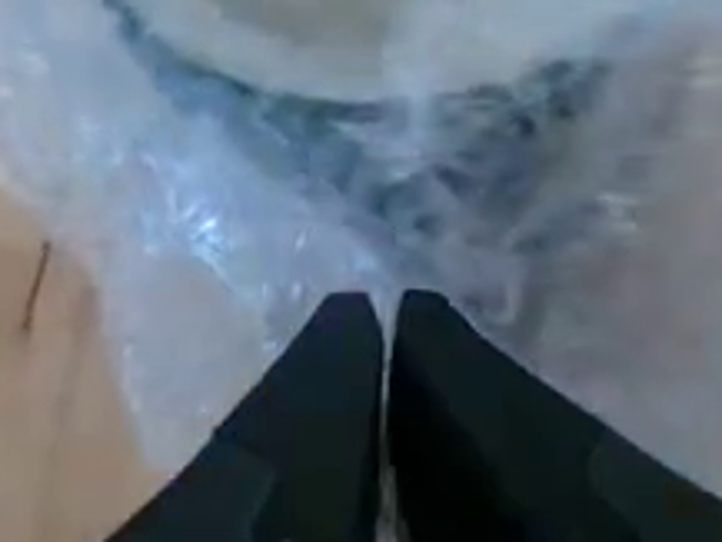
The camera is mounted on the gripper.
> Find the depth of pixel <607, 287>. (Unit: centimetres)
22.1cm
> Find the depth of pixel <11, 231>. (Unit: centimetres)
24.4cm
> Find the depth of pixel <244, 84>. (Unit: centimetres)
11.6cm
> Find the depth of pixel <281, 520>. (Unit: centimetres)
6.4cm
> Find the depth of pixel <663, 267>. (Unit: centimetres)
22.2cm
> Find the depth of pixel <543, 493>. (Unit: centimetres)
6.9cm
